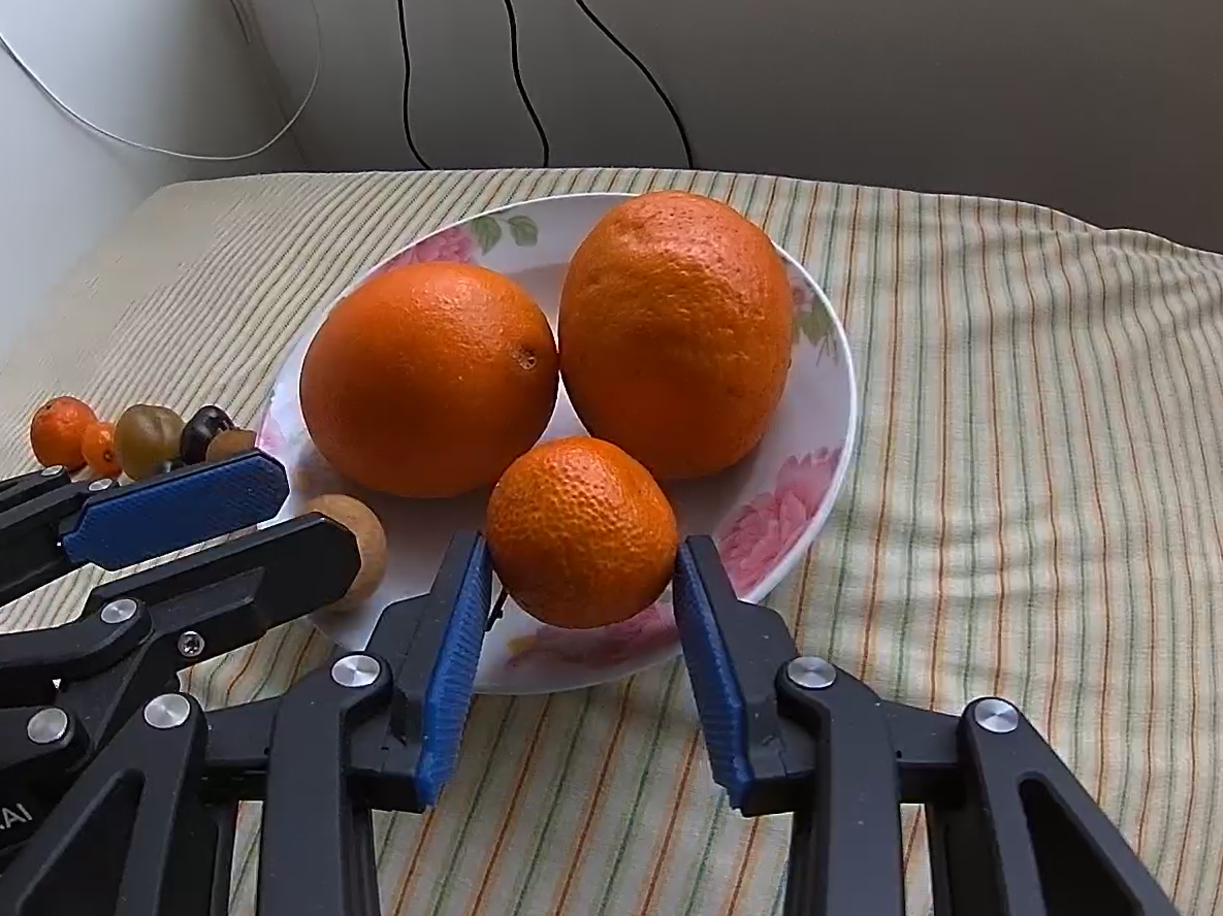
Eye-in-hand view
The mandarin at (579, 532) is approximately 35mm in width.
